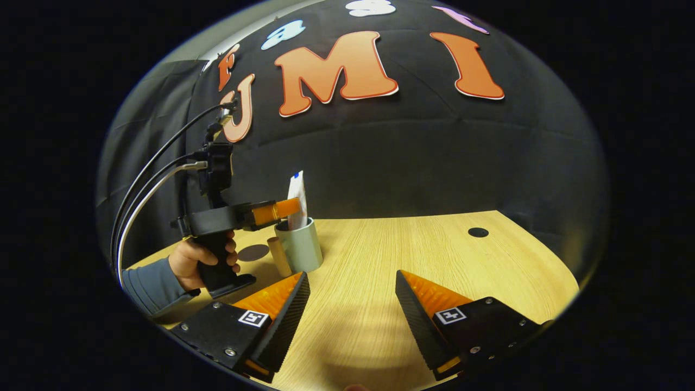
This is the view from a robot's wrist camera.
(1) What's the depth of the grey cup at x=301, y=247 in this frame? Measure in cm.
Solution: About 29.0 cm.
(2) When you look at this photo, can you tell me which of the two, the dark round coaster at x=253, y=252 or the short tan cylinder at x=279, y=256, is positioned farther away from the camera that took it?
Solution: The dark round coaster.
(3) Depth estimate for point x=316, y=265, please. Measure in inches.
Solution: About 12.4 in.
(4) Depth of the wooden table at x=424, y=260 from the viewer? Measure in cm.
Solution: About 28.9 cm.
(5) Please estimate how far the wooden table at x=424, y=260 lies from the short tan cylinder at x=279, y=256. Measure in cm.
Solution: About 26.0 cm.
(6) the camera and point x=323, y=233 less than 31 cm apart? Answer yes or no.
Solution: No.
